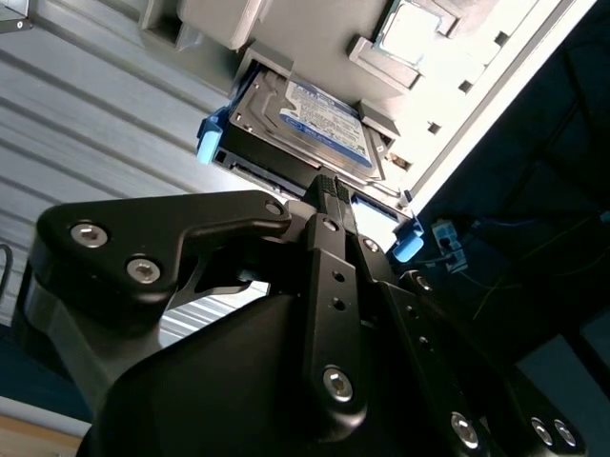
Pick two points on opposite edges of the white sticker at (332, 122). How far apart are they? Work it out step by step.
Real size ≈ 5.7 cm
Opposite edges: (286, 97), (365, 141)
Size in pixels = √((365 - 286)² + (141 - 97)²) = 90 px
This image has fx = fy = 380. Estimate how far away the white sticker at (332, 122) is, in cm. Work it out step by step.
Distance = focal length · real size / size in pixels = 380 · 5.7 / 90 = 24.1 cm
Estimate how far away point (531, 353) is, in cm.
159.9
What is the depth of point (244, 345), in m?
0.073
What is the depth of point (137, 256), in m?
0.073
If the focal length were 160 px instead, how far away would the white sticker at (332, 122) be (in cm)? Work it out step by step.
Distance = focal length · real size / size in pixels = 160 · 5.7 / 90 = 10.1 cm
